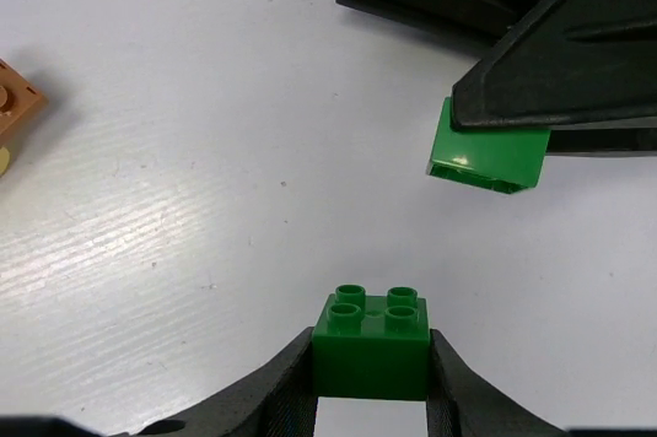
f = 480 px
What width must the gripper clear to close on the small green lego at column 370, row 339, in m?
0.031 meters
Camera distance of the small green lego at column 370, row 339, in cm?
12.9 centimeters
